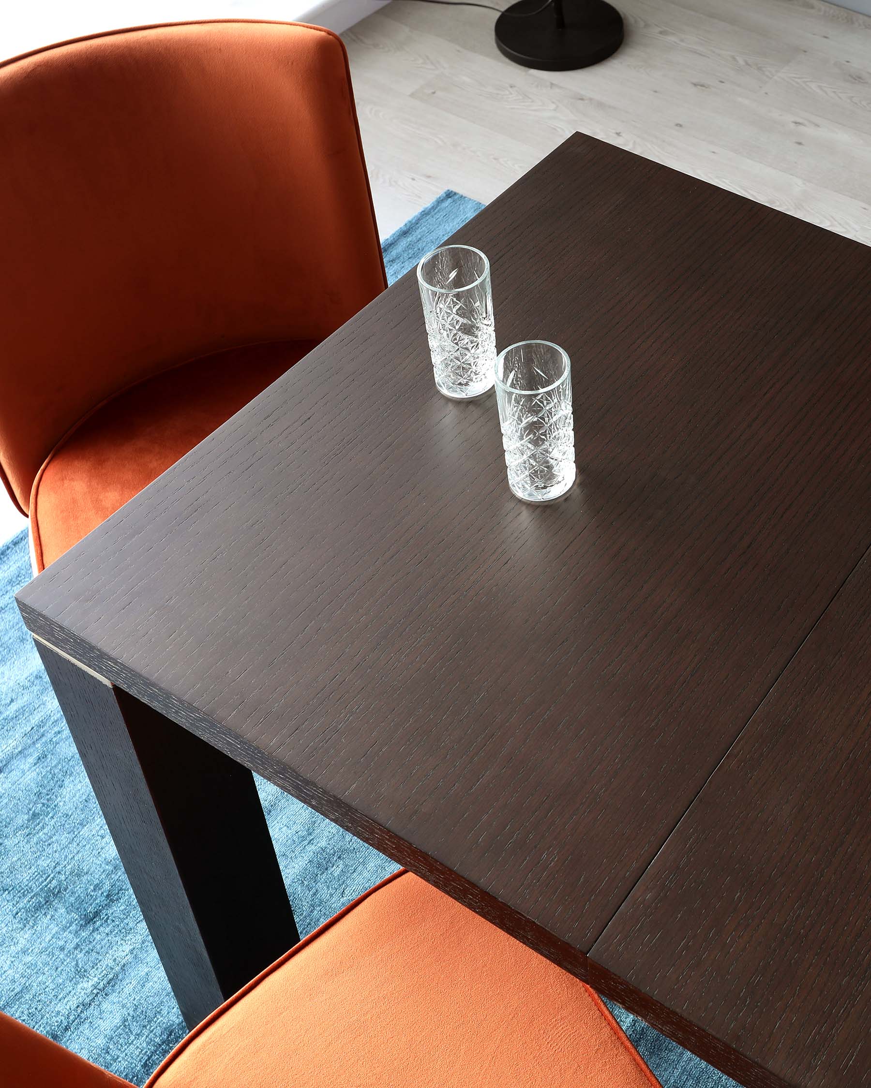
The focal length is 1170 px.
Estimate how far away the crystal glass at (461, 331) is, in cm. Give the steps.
Endpoints: (450, 245), (469, 398)
Actual size ~ 14.7 cm
Size in the image = sqrt((469 - 450)**2 + (398 - 245)**2) = 154 px
Distance = focal length * actual size / size in the image = 1170 * 14.7 / 154 = 111.7 cm
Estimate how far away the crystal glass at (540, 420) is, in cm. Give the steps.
Endpoints: (531, 341), (539, 502)
Actual size ~ 14.1 cm
Size in the image = sqrt((539 - 531)**2 + (502 - 341)**2) = 161 px
Distance = focal length * actual size / size in the image = 1170 * 14.1 / 161 = 102.5 cm
